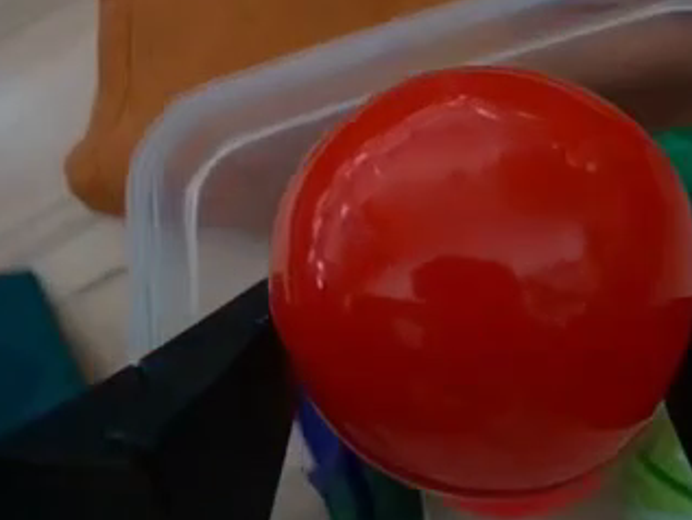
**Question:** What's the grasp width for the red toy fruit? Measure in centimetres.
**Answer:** 4.7 cm.

